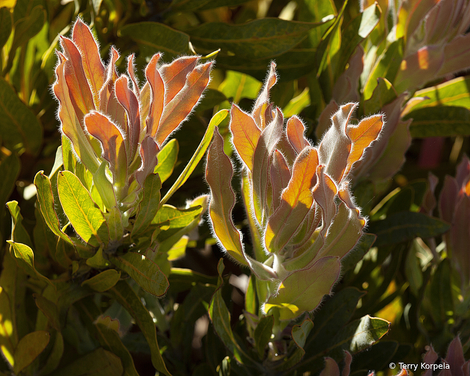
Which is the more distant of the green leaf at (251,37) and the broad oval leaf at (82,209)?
the green leaf
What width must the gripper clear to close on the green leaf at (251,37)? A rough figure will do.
approximately 3 cm
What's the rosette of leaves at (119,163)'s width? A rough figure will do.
approximately 9 cm
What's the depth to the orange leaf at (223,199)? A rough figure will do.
approximately 39 cm
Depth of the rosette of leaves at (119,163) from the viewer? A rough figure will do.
approximately 38 cm
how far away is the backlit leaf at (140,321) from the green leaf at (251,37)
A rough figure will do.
approximately 23 cm
